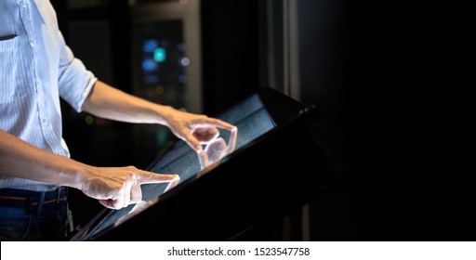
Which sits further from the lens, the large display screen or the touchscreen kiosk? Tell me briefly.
That's the large display screen.
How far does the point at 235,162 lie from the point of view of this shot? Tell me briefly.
Looks like 1.87 m.
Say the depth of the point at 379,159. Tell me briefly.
That's 3.17 m.
